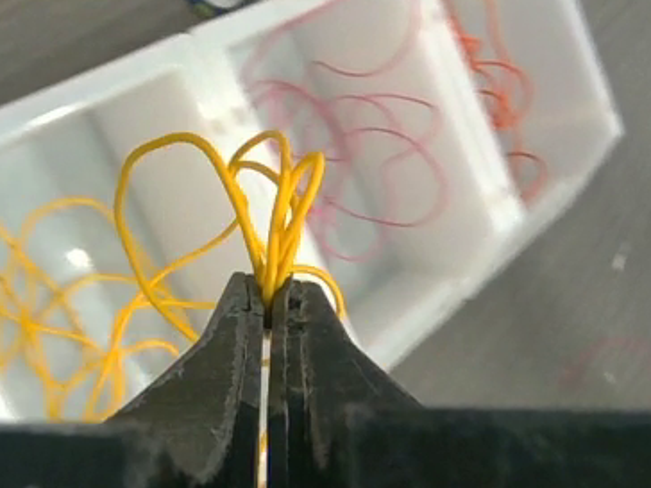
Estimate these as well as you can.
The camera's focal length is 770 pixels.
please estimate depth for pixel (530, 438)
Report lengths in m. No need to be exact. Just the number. 0.03
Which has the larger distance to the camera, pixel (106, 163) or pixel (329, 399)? pixel (106, 163)
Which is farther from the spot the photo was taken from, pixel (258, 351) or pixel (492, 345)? pixel (492, 345)
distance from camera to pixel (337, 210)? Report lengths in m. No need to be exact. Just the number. 0.40
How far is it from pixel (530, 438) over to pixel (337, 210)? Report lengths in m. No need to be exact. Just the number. 0.37
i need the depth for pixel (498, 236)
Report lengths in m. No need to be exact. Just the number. 0.37
